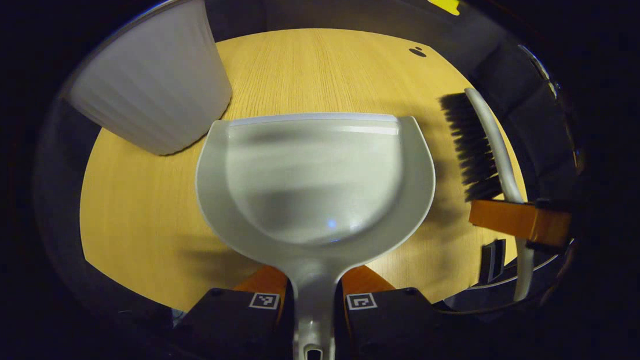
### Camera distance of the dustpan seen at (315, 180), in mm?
132 mm

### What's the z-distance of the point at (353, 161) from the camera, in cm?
13.5 cm

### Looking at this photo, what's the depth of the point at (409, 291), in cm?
6.5 cm

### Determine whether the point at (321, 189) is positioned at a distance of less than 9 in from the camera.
yes

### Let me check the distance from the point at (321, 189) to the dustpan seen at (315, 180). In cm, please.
0.9 cm

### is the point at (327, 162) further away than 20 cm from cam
no

